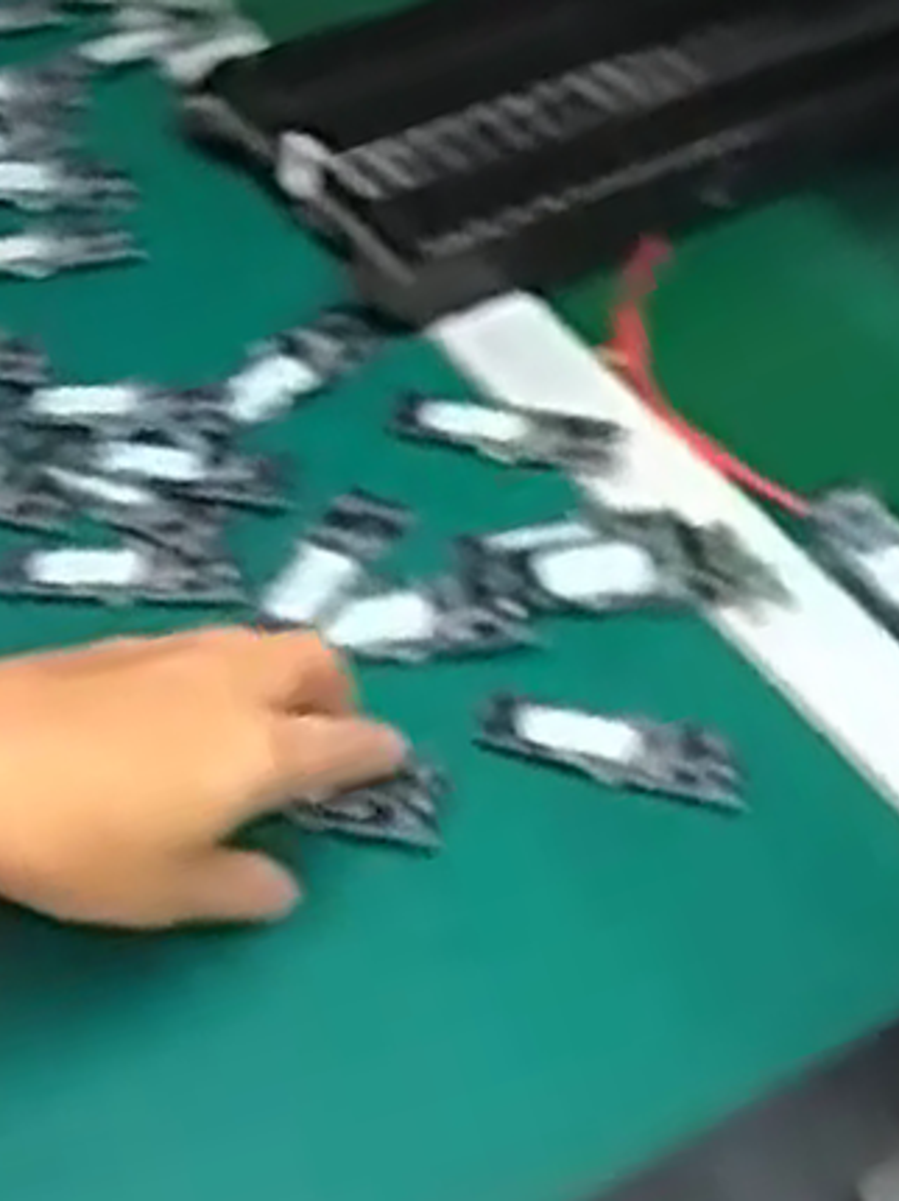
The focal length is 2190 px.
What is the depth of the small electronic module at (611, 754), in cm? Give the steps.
Opposite edges: (480, 721), (740, 776)
Real span: about 7.4 cm
Apparent span = sqrt((740 - 480)^2 + (776 - 721)^2) = 266 px
Depth = focal length * real span / apparent span = 2190 * 7.4 / 266 = 60.9 cm
